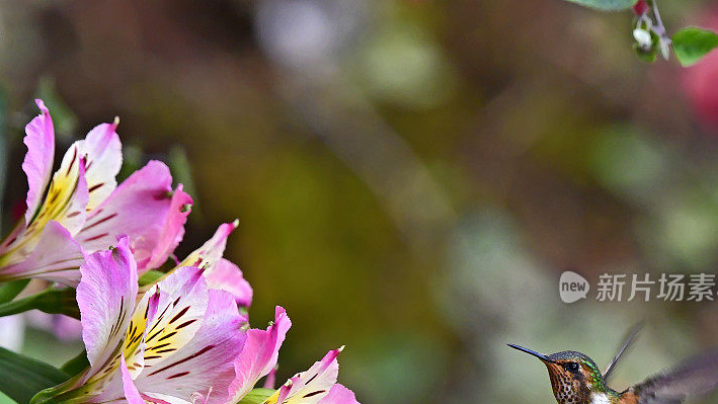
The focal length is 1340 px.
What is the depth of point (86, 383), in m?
0.371
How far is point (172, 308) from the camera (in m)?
0.362
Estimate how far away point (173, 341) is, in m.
0.368
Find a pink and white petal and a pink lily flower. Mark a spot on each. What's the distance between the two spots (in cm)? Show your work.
Pink and white petal: at (106, 300), depth ≈ 35.4 cm
Pink lily flower: at (155, 350), depth ≈ 37.1 cm
Gap in the image plane ≈ 1.7 cm
Depth gap = 37.1 - 35.4 = 1.7 cm
Total distance = √(gap in the image plane² + depth gap²) = √(1.7² + 1.7²) = 2.4 cm
